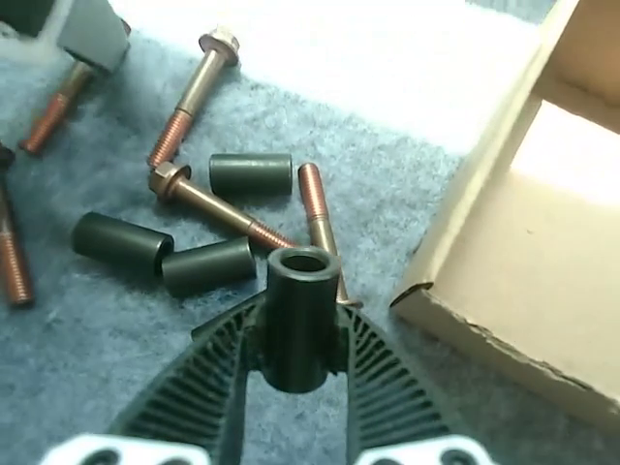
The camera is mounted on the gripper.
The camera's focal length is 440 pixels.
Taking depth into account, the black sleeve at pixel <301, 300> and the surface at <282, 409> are 7.7 cm apart.
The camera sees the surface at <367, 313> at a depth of 18.0 cm.
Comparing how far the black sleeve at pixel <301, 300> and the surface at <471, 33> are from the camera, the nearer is the black sleeve at pixel <301, 300>.
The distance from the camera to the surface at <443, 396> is 8.8 cm.
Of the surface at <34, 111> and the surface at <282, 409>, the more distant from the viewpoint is the surface at <34, 111>.
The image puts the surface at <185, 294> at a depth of 17.3 cm.
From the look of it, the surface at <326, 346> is 11.7 cm from the camera.
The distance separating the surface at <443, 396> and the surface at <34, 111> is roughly 21.3 cm.
